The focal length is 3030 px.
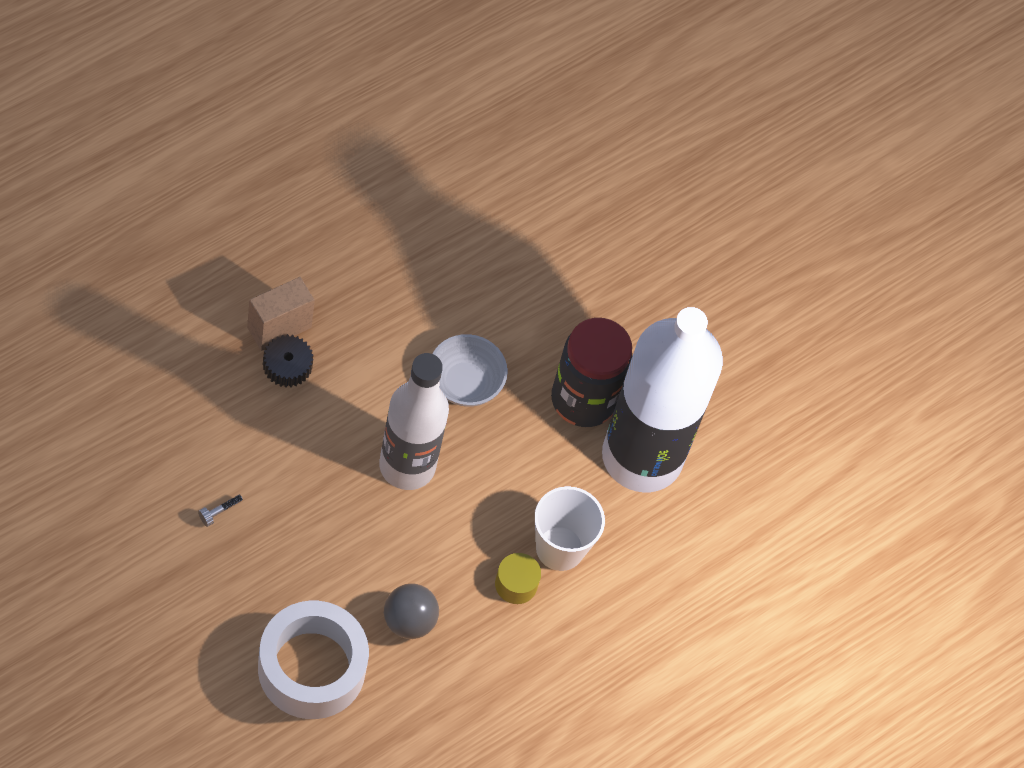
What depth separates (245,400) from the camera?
125.42 inches

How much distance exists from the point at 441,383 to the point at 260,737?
1.435ft

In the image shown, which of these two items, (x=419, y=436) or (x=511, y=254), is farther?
(x=511, y=254)

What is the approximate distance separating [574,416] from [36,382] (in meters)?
0.565

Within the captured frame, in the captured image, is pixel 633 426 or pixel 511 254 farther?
pixel 511 254

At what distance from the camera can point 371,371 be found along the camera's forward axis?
3217mm

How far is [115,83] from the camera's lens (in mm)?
3336

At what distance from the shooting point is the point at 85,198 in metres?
3.269

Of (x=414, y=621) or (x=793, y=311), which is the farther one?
(x=793, y=311)

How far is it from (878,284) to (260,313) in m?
0.691

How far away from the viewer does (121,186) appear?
3.281 m

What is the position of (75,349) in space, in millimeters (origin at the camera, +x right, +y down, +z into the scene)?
(-460, -36, 3189)

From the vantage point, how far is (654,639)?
3.120m

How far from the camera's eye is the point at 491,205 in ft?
10.903

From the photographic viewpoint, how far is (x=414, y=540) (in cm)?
313.8

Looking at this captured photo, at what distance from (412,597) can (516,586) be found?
11.5 cm

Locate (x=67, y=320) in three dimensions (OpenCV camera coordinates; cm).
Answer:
(-47.0, -6.7, 320.3)

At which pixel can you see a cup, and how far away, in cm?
(567,527), 315.7 cm
